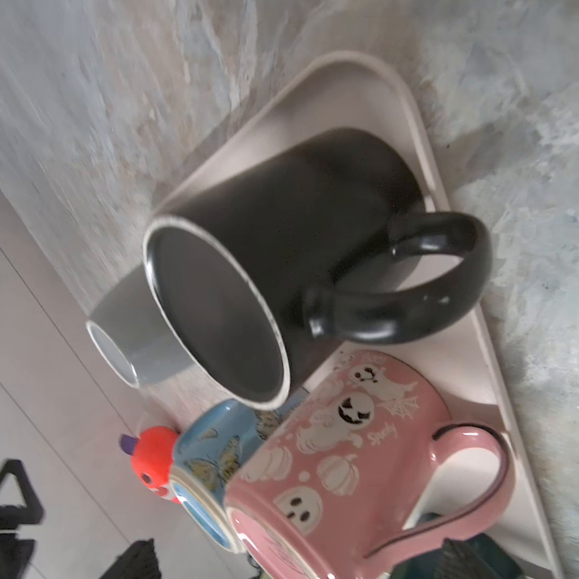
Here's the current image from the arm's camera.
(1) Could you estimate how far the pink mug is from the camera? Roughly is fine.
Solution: Roughly 178 millimetres.
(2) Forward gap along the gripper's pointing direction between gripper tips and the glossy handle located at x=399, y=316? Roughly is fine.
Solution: Roughly 38 millimetres.
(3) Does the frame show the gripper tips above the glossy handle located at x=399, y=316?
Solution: No.
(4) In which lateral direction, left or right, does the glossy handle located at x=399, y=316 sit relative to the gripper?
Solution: Right.
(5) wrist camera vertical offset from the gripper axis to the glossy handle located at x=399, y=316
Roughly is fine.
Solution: Up: 46 millimetres.
